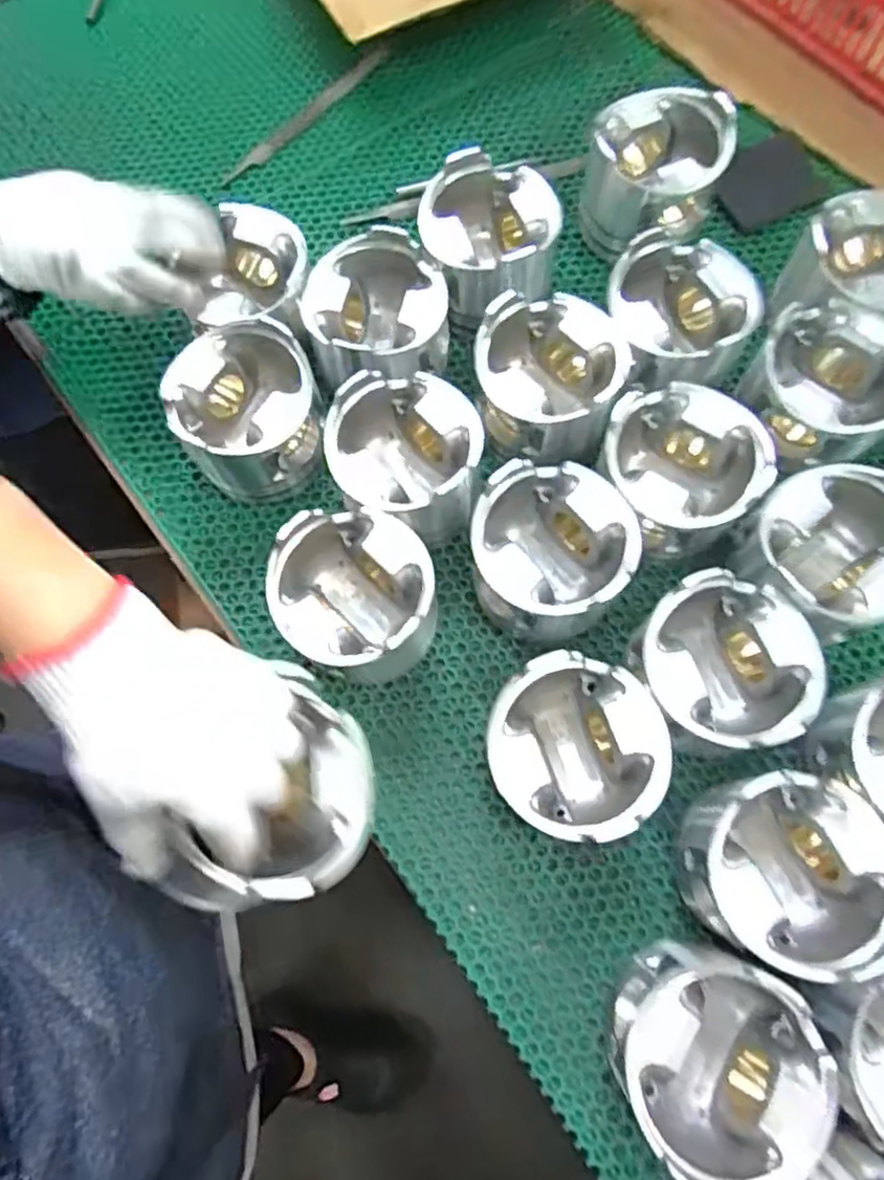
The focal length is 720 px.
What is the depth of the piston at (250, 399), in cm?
58.2
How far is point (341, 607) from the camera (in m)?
0.485
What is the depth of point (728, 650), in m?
0.459
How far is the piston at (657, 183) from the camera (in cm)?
63.0
